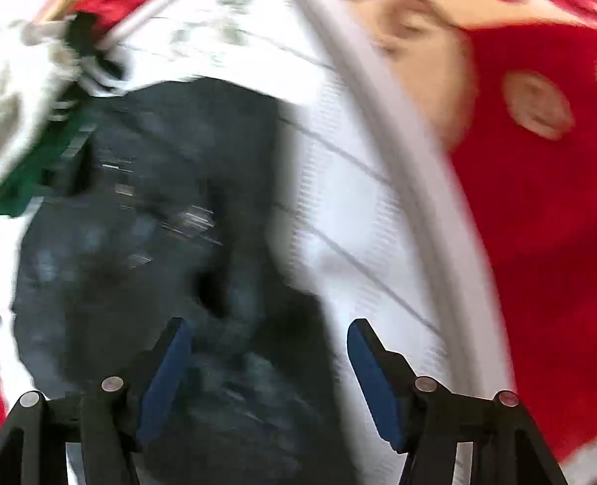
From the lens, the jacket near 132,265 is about 22 cm away.
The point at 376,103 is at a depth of 20 cm.
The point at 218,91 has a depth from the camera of 23 cm.
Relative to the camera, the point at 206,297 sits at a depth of 19 cm.
